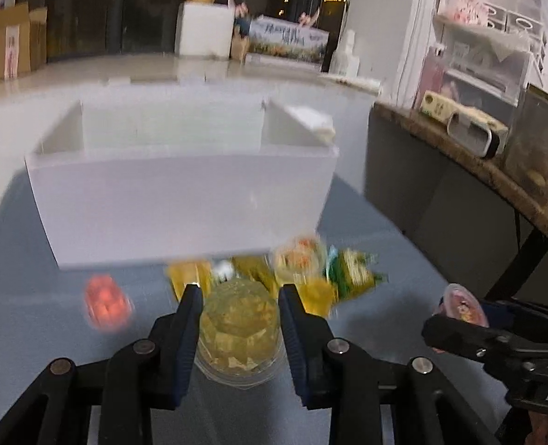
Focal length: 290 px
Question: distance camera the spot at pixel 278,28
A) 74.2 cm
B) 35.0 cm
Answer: A

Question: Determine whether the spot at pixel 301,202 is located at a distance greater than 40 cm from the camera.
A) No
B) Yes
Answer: A

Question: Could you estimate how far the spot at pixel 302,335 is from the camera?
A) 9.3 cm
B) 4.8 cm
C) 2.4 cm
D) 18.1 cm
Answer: A

